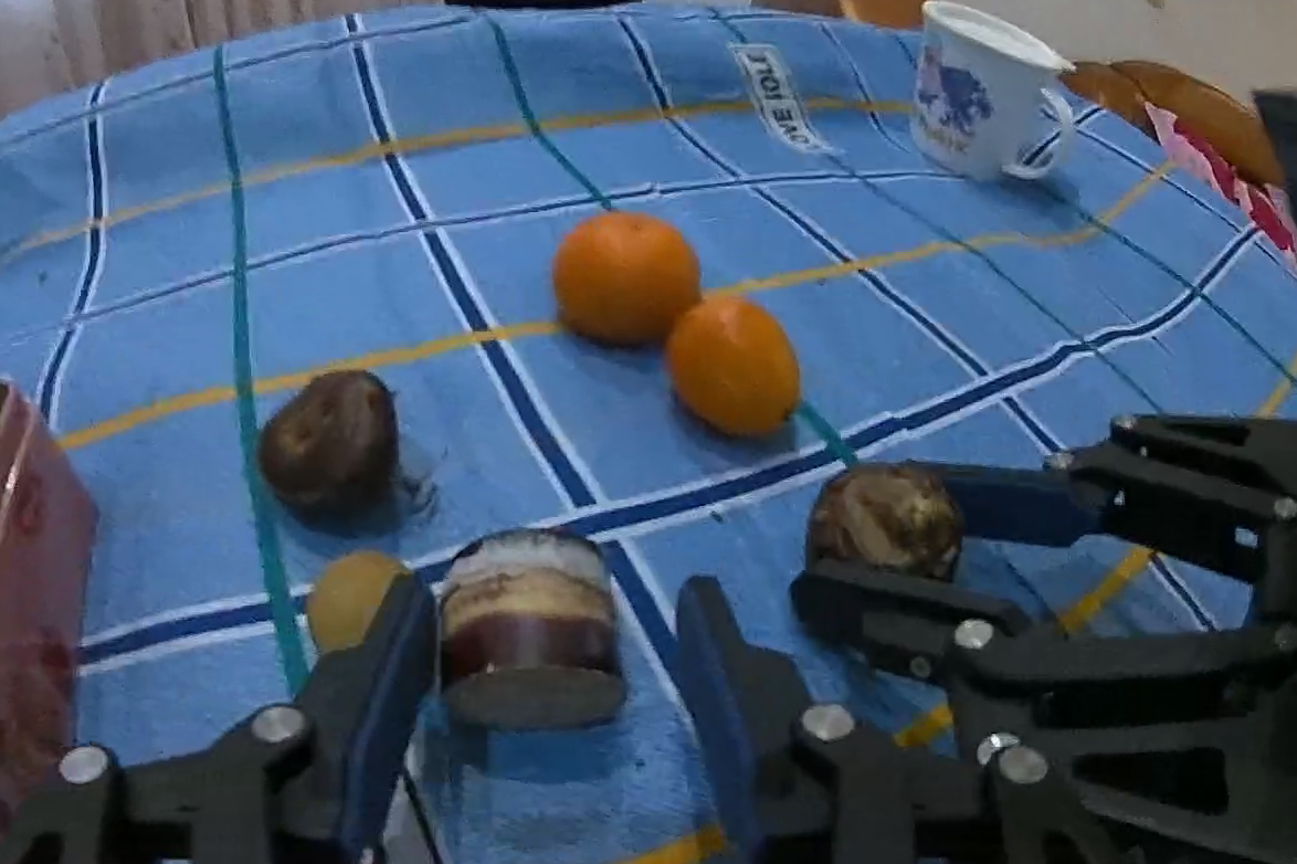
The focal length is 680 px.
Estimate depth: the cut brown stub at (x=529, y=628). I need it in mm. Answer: 111 mm.
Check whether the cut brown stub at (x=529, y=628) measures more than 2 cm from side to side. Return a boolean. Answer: True
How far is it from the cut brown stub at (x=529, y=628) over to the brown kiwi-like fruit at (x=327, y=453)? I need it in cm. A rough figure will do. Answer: 7 cm.
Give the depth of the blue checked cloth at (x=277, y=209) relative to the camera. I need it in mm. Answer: 278 mm.
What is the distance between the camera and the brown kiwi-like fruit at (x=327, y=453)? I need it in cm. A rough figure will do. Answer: 15 cm.
